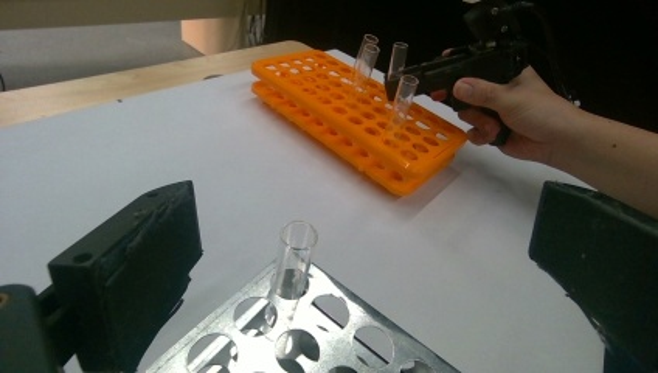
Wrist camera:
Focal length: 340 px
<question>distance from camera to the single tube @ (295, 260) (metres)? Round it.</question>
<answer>0.14</answer>
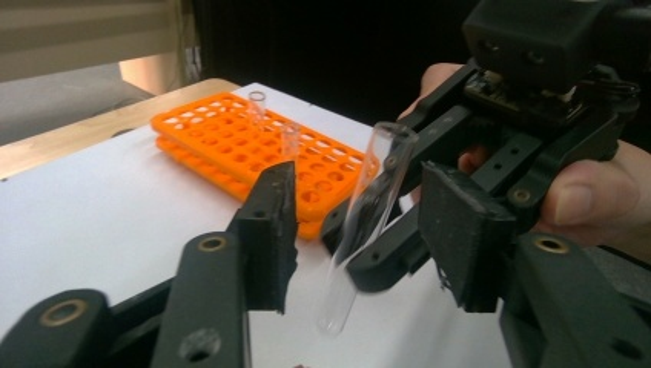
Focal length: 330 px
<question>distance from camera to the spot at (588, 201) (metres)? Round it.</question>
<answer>0.12</answer>
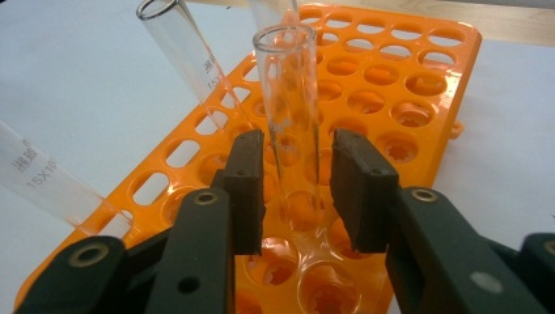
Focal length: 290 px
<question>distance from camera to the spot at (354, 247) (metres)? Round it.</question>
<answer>0.08</answer>
